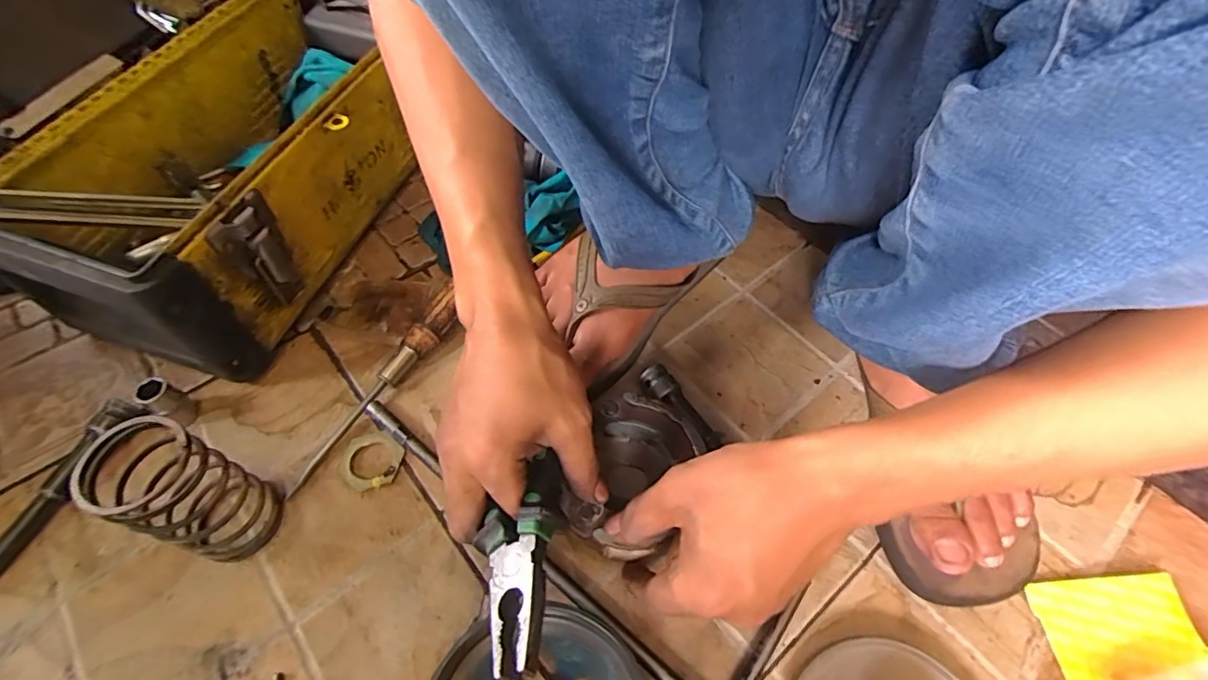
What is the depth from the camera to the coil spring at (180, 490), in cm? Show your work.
Edge pixels: (84, 449), (281, 523)
Actual size across the line of sight ≈ 12.0 cm
Size in the image = √((281 - 84)² + (523 - 449)²) = 210 px
Focal length ≈ 530 px
Distance from the camera = focal length × actual size / size in the image = 530 × 12.0 / 210 = 30.3 cm
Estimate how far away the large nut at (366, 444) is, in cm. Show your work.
Edge pixels: (342, 460), (403, 460)
Actual size across the line of sight ≈ 4.3 cm
Size in the image = 403 - 342 = 61 px
Distance from the camera = focal length × actual size / size in the image = 530 × 4.3 / 61 = 37.4 cm
